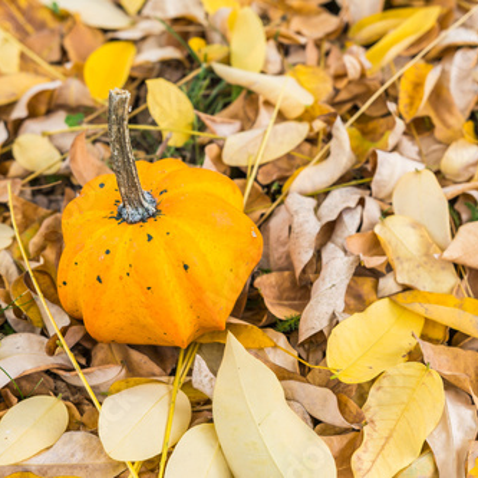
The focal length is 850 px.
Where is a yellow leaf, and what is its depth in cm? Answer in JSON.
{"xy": [263, 422], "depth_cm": 33.8}
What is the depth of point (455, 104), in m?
0.447
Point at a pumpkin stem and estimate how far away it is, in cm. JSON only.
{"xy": [127, 162], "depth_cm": 34.6}
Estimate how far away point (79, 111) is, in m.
0.469
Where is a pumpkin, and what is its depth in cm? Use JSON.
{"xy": [155, 249], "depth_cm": 35.1}
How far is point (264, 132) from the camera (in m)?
0.432
